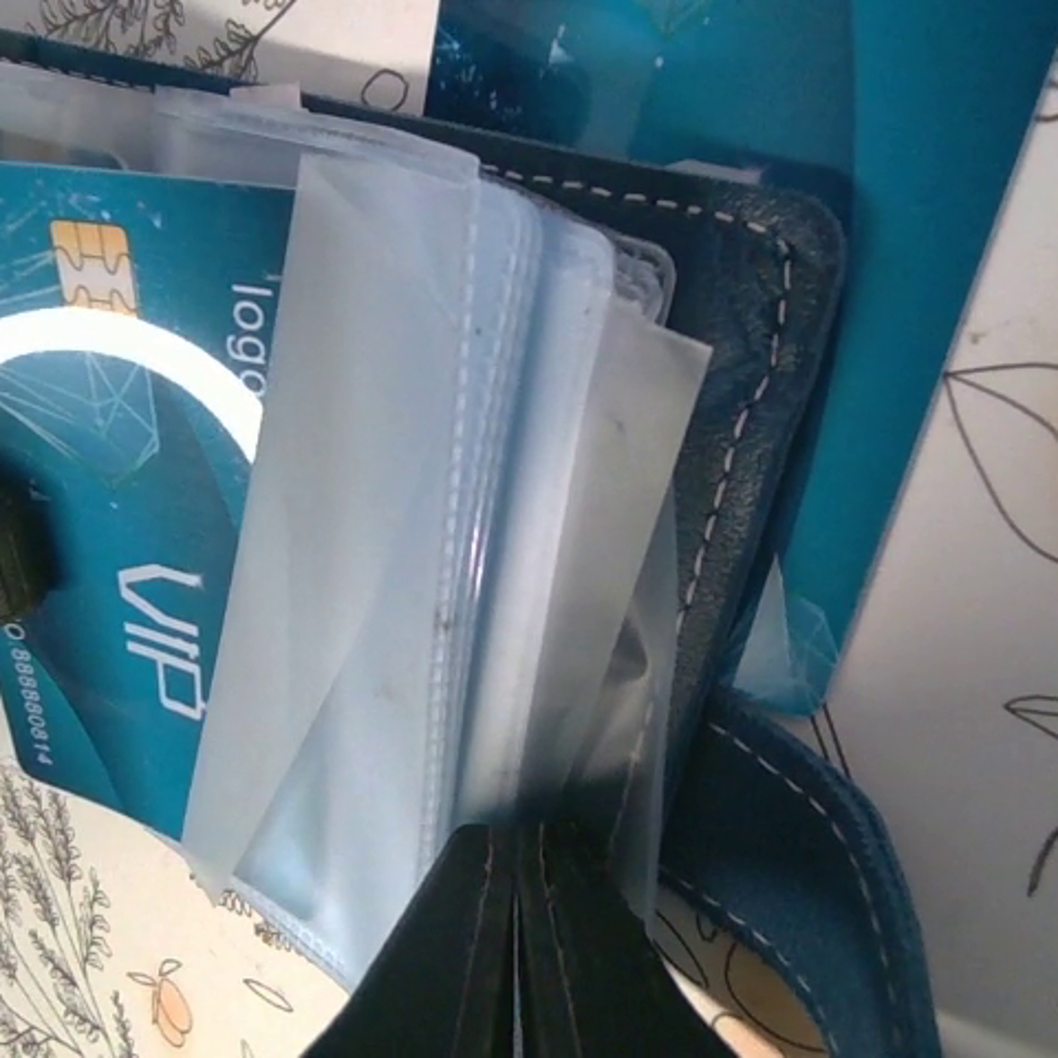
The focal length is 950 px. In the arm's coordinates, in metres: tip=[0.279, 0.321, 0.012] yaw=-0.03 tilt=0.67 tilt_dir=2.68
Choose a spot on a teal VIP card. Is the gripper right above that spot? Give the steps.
Teal VIP card: pixel (69, 285)
Going straight down, the gripper lands at: (560, 852)
Offset right in the picture ≈ -0.042 m
Offset up in the picture ≈ 0.060 m
Picture right, in the arm's axes = (cos(yaw), sin(yaw)) = (cos(-0.03), sin(-0.03)) = (1.000, -0.030)
Picture up, in the arm's axes = (-sin(yaw), cos(yaw)) = (0.030, 1.000)
Move = offset right × picture right + offset up × picture up = -0.042 × (1.000, -0.030) + 0.060 × (0.030, 1.000) = (-0.040, 0.061) m
New position = tip + move = (0.279, 0.321) + (-0.040, 0.061) = (0.239, 0.382) m
Distance to move = √((-0.040)² + 0.061²) = 0.073 m
Lined up (within 0.02 m)? 0.073 ≥ 0.02, so no
